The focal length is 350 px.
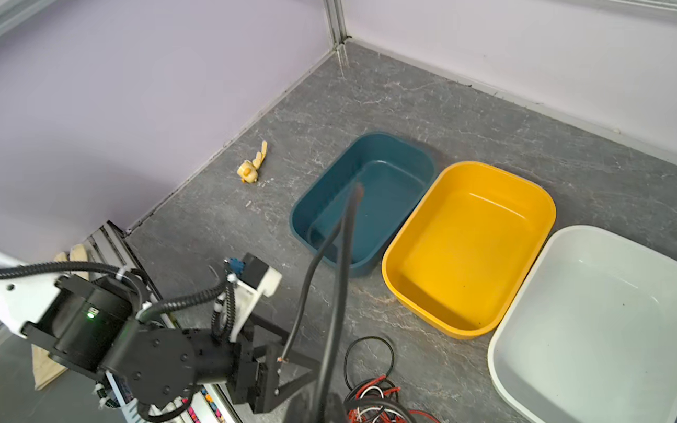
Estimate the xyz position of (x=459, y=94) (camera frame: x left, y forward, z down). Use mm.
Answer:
(-244, 746, -226)

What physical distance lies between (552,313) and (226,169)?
2.096 feet

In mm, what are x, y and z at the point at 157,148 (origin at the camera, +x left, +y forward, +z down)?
(396, 739, -130)

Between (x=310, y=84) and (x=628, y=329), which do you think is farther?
(x=310, y=84)

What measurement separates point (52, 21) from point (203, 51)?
262 millimetres

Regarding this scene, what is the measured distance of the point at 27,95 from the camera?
0.539 m

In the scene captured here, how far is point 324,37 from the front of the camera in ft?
3.110

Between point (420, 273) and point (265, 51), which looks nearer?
point (420, 273)

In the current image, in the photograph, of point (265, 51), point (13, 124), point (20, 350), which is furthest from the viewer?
point (265, 51)

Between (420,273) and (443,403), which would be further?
(420,273)

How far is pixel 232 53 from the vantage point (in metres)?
0.772

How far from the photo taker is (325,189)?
0.634 metres

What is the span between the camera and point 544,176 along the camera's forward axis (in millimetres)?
608

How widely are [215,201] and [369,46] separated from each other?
1.727ft

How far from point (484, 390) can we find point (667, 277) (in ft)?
0.822

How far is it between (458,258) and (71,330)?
0.500 meters

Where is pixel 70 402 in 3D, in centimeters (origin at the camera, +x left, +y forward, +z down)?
(44.6, 54.8, 29.7)

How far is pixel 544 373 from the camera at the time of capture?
1.504ft

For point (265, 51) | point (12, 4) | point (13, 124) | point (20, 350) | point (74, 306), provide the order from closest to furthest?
point (74, 306), point (12, 4), point (13, 124), point (20, 350), point (265, 51)

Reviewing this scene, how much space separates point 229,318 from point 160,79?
1.722 ft

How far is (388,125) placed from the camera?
73.8 centimetres

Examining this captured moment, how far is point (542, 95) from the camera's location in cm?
69.3

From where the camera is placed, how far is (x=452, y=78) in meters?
0.775
